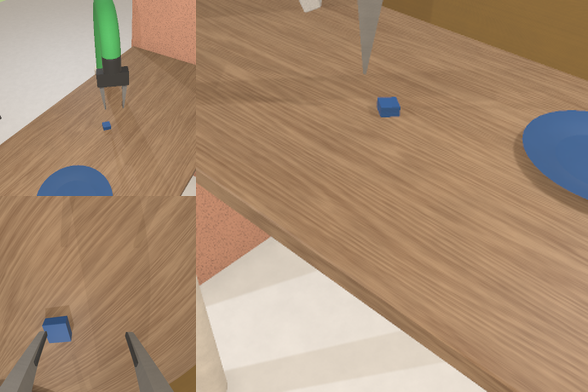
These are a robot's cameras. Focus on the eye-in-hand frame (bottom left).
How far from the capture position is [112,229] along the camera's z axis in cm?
13.4

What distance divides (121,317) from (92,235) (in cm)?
10.9

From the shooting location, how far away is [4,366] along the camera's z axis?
8.26 inches

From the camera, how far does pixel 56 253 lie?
138 mm

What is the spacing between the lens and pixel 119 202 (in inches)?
4.79

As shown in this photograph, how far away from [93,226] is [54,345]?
0.17 metres

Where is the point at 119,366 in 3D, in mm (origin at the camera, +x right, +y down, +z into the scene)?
(41, 132, 223)

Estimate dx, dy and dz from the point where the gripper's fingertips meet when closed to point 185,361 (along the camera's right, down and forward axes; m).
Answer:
(0.222, 0.126, 0.147)

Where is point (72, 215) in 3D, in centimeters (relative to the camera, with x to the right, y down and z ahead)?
(-2.6, -8.2, 12.4)

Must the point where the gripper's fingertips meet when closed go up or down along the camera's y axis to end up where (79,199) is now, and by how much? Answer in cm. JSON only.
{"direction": "up", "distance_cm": 13.2}

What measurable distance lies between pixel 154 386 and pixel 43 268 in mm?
148

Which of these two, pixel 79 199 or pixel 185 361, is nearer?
pixel 79 199

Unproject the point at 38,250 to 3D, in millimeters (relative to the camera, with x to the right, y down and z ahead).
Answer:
(-65, -49, 134)

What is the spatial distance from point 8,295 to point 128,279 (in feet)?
0.51

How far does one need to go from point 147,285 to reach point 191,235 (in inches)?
3.81

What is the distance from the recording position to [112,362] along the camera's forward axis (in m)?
0.22

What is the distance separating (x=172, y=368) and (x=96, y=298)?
0.877ft

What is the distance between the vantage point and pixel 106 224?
0.13m

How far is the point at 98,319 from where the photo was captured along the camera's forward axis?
0.18m

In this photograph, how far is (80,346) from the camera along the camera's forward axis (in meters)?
0.19

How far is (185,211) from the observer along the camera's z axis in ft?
0.42
